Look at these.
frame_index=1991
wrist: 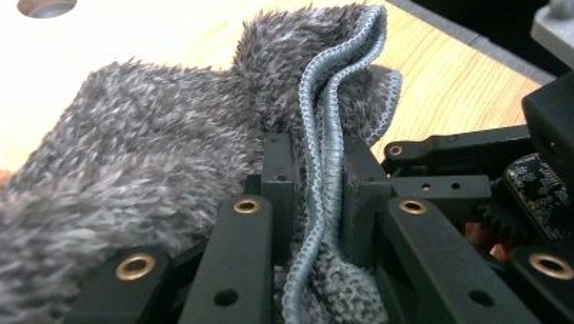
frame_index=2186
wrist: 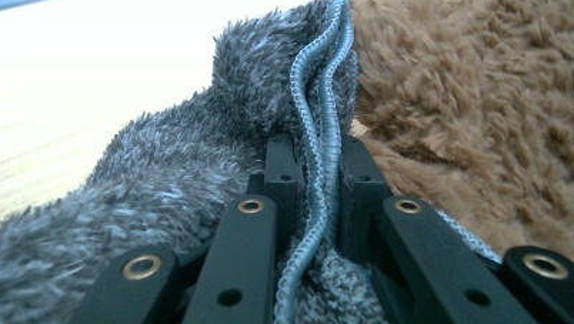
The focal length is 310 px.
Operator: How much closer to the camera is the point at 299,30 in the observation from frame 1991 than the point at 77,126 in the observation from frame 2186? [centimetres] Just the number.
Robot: 11.9
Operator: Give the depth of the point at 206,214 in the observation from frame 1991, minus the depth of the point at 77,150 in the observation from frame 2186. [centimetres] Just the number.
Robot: -12.6
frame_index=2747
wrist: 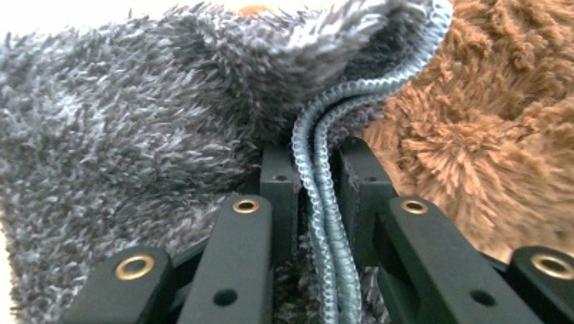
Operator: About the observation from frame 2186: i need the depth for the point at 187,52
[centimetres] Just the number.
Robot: 28.4
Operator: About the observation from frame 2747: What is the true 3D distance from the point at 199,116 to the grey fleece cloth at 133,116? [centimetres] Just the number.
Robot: 2.1
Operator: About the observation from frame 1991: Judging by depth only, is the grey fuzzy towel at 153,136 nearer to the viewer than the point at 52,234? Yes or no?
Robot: no
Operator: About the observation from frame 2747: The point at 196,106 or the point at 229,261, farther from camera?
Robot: point at 196,106
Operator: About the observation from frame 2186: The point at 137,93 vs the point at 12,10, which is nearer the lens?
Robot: point at 137,93
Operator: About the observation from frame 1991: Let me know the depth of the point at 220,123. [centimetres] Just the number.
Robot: 12.2
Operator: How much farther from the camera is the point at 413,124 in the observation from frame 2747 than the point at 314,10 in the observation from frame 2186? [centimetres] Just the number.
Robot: 2.4
